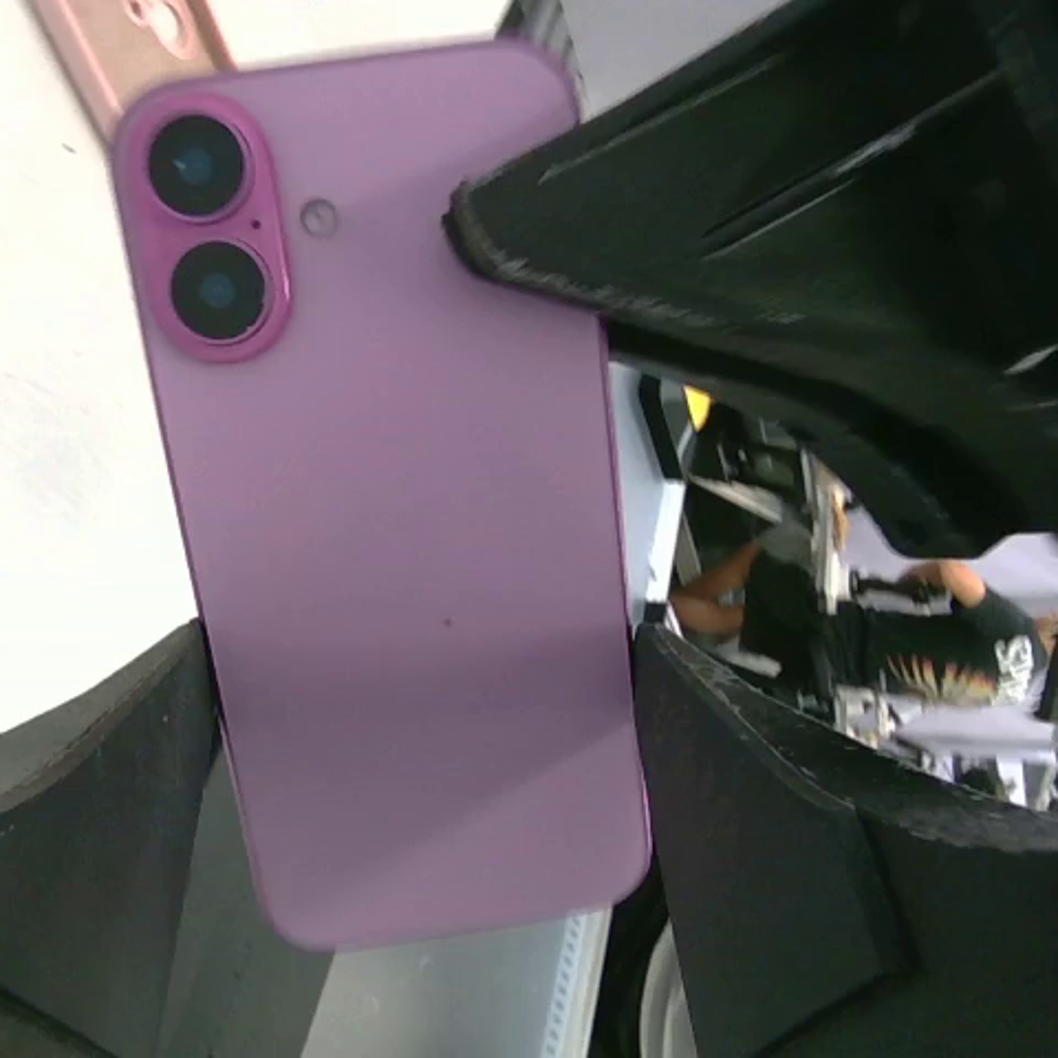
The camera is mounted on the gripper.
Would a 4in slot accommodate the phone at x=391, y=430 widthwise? Yes
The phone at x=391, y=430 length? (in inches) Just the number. 5.7
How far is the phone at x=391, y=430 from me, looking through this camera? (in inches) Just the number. 5.3
